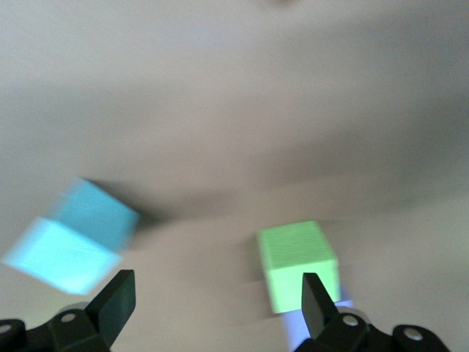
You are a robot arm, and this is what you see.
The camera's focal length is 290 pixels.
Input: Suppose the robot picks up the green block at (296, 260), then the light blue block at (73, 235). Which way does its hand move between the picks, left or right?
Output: Left.
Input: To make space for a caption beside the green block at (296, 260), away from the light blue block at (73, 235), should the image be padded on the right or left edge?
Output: Right.
